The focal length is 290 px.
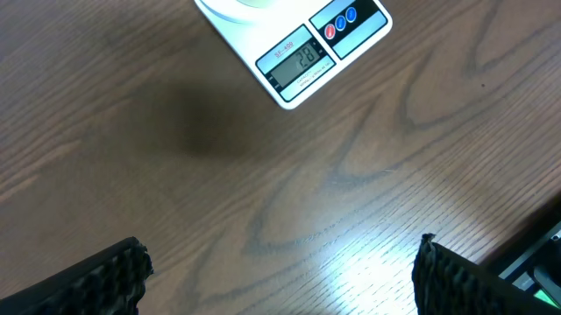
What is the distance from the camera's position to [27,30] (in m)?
0.333

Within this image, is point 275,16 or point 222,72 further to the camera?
point 222,72

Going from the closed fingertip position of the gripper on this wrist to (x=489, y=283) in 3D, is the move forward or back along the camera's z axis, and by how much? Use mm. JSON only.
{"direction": "back", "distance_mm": 29}

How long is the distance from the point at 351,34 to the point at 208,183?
220 mm

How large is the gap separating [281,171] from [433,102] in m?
0.179

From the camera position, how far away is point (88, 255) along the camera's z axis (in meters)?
0.305

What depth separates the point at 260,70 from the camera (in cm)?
29.5

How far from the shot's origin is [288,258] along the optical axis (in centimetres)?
29.7

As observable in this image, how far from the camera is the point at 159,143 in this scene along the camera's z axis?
313mm

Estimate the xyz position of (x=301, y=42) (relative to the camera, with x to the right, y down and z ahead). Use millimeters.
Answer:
(20, -120, 296)

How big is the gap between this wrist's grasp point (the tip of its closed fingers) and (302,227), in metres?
0.209

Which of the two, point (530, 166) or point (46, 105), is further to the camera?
point (46, 105)

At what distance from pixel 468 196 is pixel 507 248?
0.211ft

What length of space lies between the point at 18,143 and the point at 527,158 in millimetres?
558

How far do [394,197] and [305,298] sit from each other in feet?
0.461

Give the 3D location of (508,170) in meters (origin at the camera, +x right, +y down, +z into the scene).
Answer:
(0.237, 0.013, 0.296)

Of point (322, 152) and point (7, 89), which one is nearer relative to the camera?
point (322, 152)

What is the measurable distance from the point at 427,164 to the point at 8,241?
0.463m

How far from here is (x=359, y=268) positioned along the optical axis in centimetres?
29.3

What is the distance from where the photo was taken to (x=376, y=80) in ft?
1.016

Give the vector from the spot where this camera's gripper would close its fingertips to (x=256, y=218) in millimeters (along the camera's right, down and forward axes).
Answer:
(-27, 31, 207)

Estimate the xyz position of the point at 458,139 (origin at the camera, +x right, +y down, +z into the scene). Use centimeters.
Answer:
(18.7, -1.9, 30.0)

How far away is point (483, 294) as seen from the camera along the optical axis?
0.067 metres

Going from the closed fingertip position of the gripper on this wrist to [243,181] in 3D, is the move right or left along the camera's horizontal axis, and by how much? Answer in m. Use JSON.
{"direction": "left", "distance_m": 0.041}

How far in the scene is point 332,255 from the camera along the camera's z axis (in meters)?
0.295
